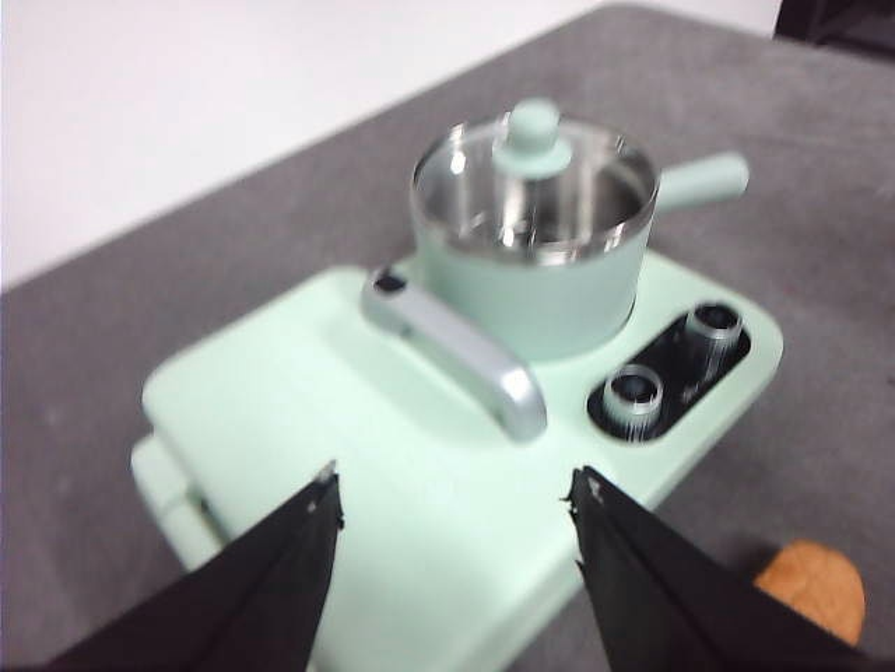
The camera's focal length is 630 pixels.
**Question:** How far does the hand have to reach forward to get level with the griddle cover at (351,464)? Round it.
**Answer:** 0.18 m

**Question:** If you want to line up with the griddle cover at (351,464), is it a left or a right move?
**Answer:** Left

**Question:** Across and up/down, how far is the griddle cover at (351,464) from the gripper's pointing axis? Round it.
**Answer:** Left 0.06 m, down 0.11 m

